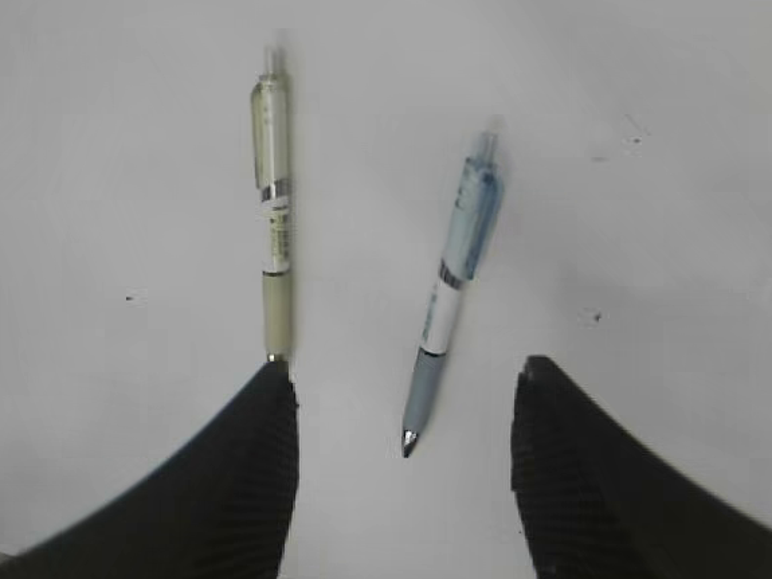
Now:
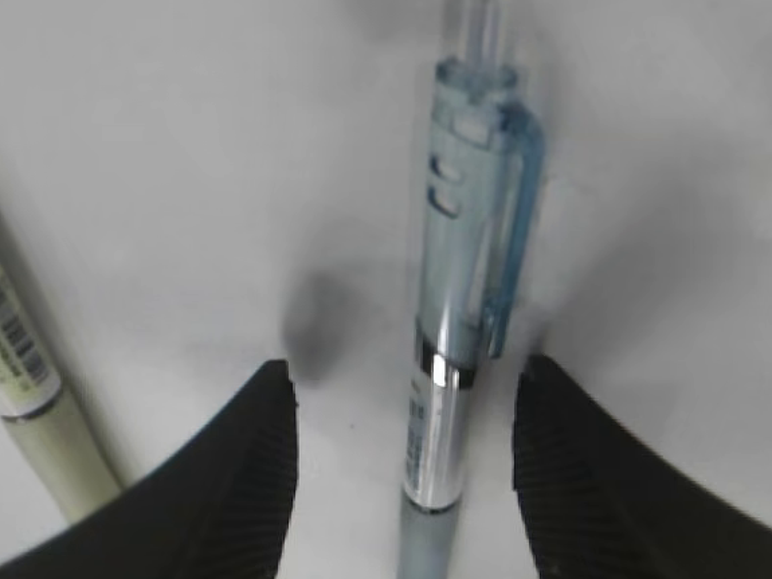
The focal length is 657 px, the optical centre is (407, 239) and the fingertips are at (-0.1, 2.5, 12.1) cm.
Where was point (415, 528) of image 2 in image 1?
[421, 365]
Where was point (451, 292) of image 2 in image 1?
[457, 240]
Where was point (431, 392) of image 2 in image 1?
[442, 283]
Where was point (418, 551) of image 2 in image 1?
[420, 380]
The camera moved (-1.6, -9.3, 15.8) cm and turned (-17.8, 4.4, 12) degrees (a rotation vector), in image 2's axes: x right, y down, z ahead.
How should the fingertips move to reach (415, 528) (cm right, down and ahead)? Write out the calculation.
Match in image 1: (421, 365)
Lens distortion: small
Without the rotation = (421, 365) rotated by (17.8, -4.4, -12) degrees = (375, 160)
Parallax in y = 160 - 528 = -368 px
Pixels from centre = 160 - 239 = -79 px
Depth = (focal length * move down - pixels from centre * move ahead) / parallax = (657 * (-9.3) - (-79) * 15.8) / (-368) = (-6110.1 - (-1248.2)) / (-368) = -4861.9 / (-368) = 13.2 cm
Right of the camera = (x - centre x) * depth / focal length = (415 - 407) * 13.2 / 657 = 0.2 cm
Down from the camera = (y - centre y) * depth / focal length = (528 - 239) * 13.2 / 657 = 5.8 cm
Offset = (right, down, depth) - fingertips = (0.2, 5.8, 13.2) - (-0.1, 2.5, 12.1) = (0.3, 3.3, 1.1) cm
Between the fingers? no
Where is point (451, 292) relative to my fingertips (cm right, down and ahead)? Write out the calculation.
Match in image 1: (457, 240)
Lens distortion: small
Without the rotation = (457, 240) rotated by (17.8, -4.4, -12) degrees = (385, 25)
Parallax in y = 25 - 292 = -267 px
Pixels from centre = 25 - 239 = -214 px
Depth = (focal length * move down - pixels from centre * move ahead) / parallax = (657 * (-9.3) - (-214) * 15.8) / (-267) = (-6110.1 - (-3381.2)) / (-267) = -2728.9 / (-267) = 10.2 cm
Right of the camera = (x - centre x) * depth / focal length = (451 - 407) * 10.2 / 657 = 0.7 cm
Down from the camera = (y - centre y) * depth / focal length = (292 - 239) * 10.2 / 657 = 0.8 cm
Offset = (right, down, depth) - fingertips = (0.7, 0.8, 10.2) - (-0.1, 2.5, 12.1) = (0.8, -1.7, -1.9) cm
Between the fingers? no
